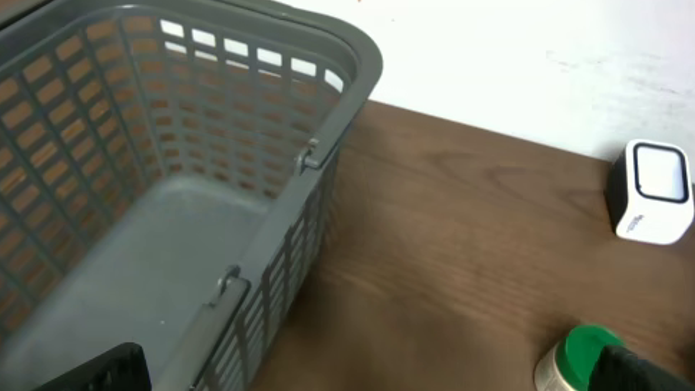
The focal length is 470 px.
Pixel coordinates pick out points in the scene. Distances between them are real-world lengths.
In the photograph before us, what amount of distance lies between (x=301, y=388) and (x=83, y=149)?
338 millimetres

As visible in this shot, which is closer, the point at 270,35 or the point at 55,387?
the point at 55,387

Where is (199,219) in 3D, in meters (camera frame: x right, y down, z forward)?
(-0.184, 0.031, 0.589)

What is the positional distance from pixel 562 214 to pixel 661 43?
25.2cm

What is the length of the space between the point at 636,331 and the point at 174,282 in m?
0.546

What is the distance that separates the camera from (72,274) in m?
0.520

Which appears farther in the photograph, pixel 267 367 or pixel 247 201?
pixel 247 201

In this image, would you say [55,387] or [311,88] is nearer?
[55,387]

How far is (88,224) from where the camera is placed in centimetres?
52.4

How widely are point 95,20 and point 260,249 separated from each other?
1.079 feet

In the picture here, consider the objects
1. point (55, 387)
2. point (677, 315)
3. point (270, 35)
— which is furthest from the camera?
point (677, 315)

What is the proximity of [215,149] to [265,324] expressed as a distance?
26.0 centimetres

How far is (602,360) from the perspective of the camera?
0.089m

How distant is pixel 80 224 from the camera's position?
0.511 m

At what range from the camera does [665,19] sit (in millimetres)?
562

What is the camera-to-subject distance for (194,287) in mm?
531

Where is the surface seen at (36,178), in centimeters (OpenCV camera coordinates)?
(-28.5, -1.6, 43.6)

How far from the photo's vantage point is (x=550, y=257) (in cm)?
59.8

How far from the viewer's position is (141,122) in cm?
54.3

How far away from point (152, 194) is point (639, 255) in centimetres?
64.6

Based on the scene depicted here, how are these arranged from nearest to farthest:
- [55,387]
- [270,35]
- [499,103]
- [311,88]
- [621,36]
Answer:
1. [55,387]
2. [270,35]
3. [311,88]
4. [621,36]
5. [499,103]

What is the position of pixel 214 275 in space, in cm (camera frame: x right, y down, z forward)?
(-15.3, 9.3, 54.2)

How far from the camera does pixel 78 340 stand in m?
0.482
